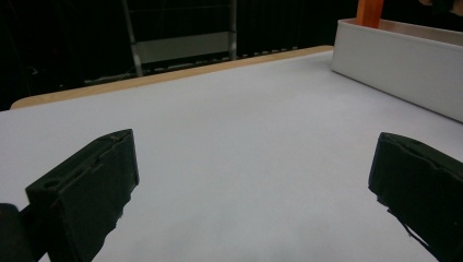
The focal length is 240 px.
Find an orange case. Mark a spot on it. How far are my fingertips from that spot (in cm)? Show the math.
Where the fingertips would meet: at (251, 147), depth ≈ 11.4 cm
Orange case: at (369, 12), depth ≈ 42.5 cm
Ahead = object depth − fingertip depth = 42.5 − 11.4 = 31.1 cm
Right of the fingertips ≈ 24.0 cm
Down from the fingertips ≈ -22.2 cm
Total distance = √(ahead² + right² + down²) = √(31.1² + 24.0² + (-22.2)²) = 45.1 cm
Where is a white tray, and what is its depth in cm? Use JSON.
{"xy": [399, 70], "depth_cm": 36.9}
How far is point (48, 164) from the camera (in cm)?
25.0
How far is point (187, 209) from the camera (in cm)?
20.6
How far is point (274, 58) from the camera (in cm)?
60.1
